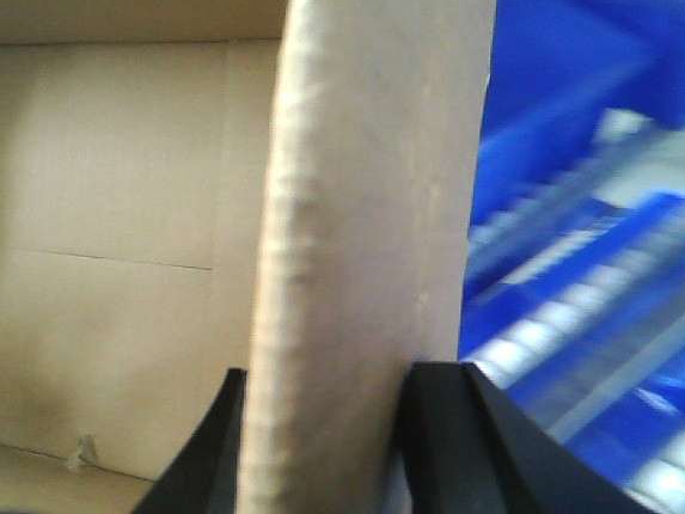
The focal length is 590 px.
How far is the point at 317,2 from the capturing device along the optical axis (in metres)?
0.07

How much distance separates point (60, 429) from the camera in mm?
368

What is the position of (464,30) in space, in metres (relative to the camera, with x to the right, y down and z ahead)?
(0.030, -0.055, 0.145)

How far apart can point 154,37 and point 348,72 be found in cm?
29.5

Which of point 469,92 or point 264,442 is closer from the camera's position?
point 264,442

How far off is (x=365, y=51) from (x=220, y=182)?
0.908ft

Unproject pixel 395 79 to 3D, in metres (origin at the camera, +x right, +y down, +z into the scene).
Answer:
(0.008, -0.028, 0.092)

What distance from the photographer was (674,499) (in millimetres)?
431

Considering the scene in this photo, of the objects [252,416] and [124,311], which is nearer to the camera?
[252,416]

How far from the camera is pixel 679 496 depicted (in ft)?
1.42

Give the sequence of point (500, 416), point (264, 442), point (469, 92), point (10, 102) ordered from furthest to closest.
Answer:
point (10, 102) > point (469, 92) > point (500, 416) > point (264, 442)

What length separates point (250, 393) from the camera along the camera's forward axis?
68 millimetres

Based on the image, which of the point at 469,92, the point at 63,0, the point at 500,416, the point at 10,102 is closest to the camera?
the point at 500,416

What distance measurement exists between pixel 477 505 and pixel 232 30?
0.969 feet

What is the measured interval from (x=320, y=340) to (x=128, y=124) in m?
0.33

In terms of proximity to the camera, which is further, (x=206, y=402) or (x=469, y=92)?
(x=206, y=402)

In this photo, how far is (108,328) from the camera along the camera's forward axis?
0.36 metres

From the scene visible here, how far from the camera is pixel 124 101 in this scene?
0.36 meters

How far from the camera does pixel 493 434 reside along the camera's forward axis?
0.09 meters

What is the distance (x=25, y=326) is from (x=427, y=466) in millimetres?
364

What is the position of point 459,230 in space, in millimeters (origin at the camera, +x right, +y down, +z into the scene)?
(37, -8, 186)

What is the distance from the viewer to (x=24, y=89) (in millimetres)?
382

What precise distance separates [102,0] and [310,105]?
284 mm
